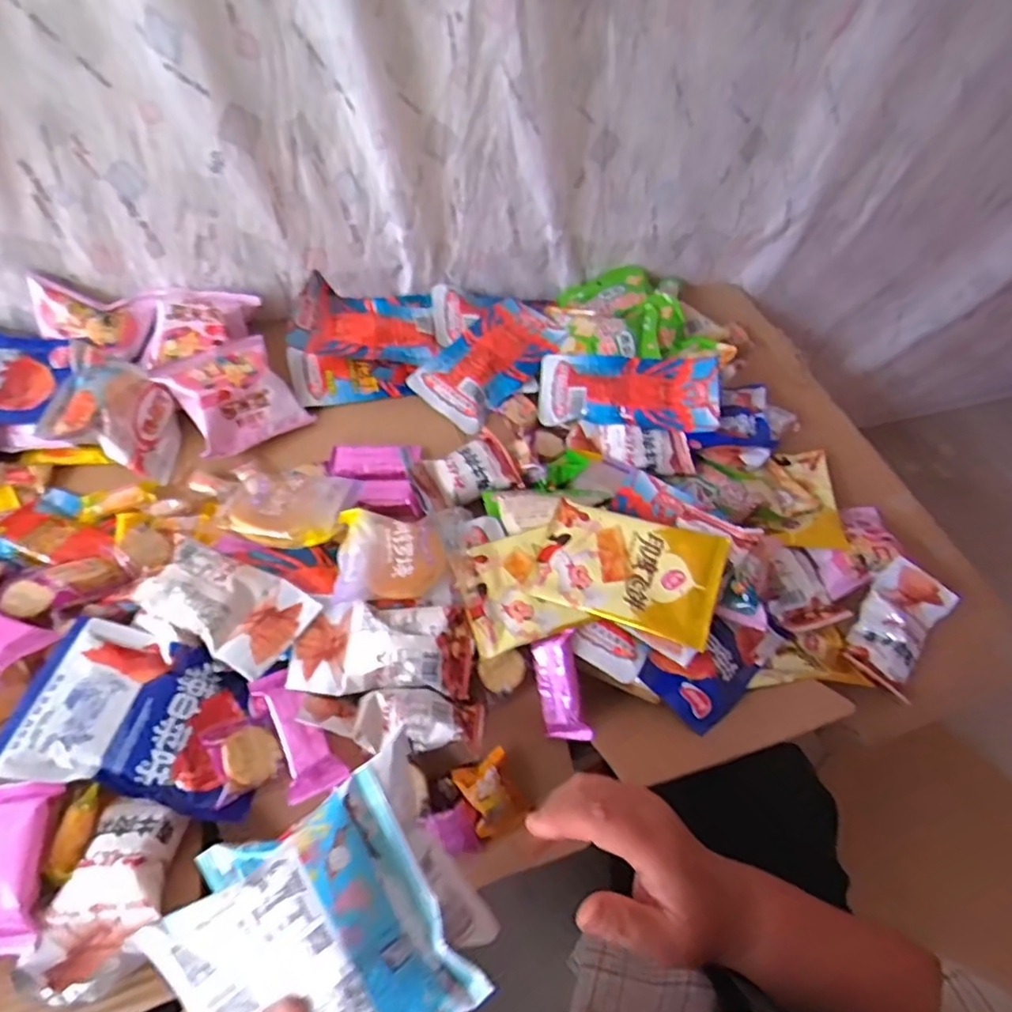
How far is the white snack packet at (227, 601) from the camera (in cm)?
48.8
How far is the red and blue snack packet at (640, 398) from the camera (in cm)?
71.4
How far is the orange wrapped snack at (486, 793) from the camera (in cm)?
49.2
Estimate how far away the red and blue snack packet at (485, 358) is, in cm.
74.1
